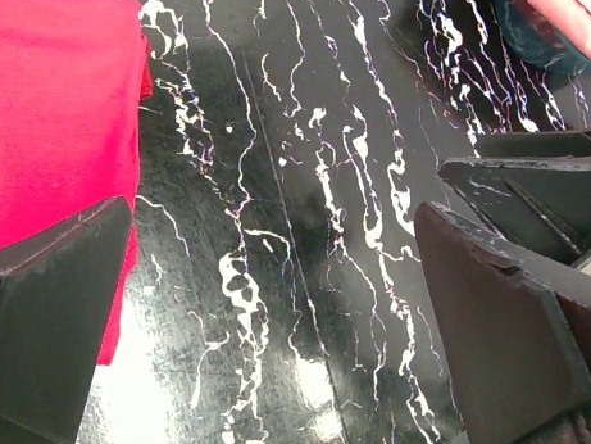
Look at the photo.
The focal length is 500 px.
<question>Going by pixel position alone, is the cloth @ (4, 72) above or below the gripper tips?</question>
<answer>above</answer>
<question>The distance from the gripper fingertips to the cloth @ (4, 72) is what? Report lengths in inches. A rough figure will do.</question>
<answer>8</answer>
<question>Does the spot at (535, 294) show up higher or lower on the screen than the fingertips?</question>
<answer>lower</answer>
